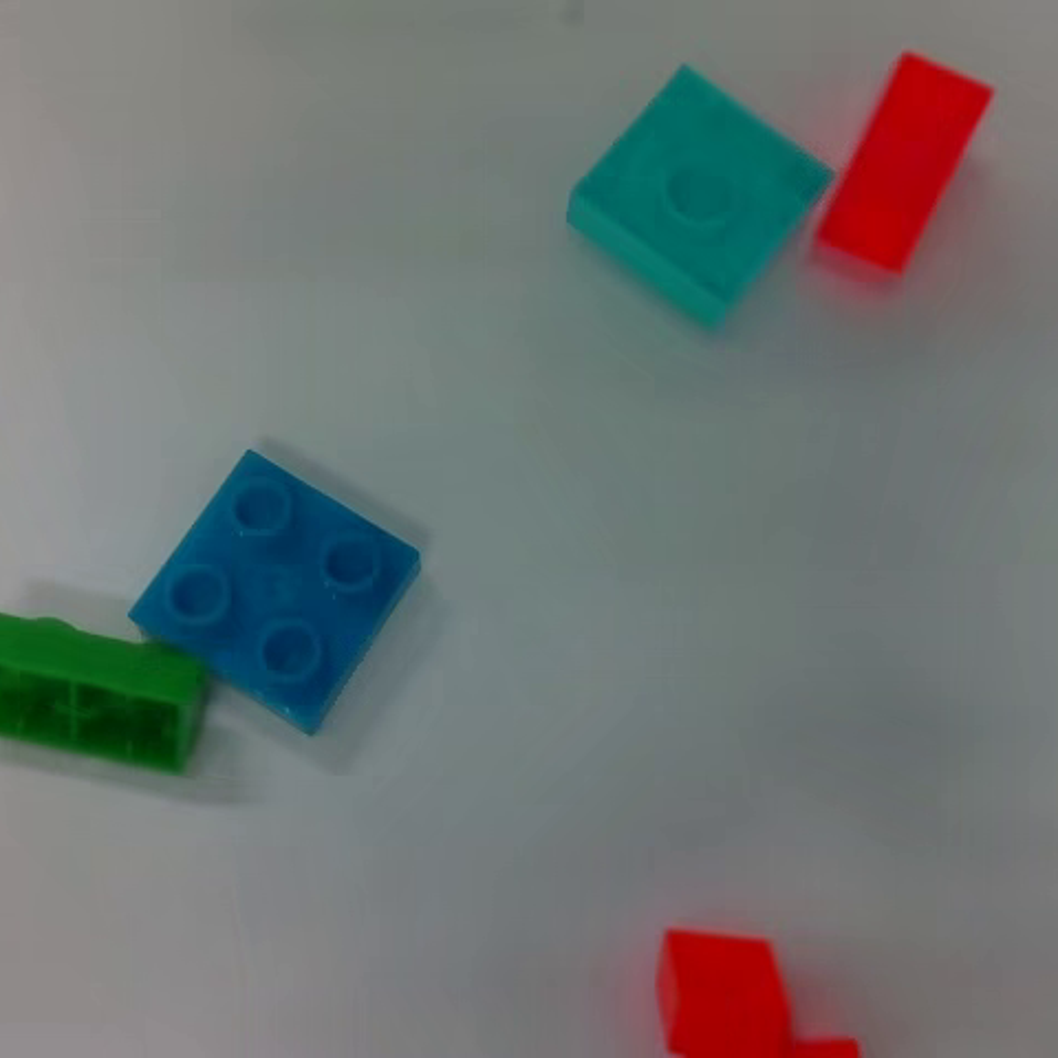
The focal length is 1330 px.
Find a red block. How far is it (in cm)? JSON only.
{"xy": [907, 155], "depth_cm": 21.3}
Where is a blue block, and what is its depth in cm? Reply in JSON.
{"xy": [281, 585], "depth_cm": 19.3}
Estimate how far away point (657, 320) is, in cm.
22.1
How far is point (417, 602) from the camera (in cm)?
20.5
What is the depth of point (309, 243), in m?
0.220
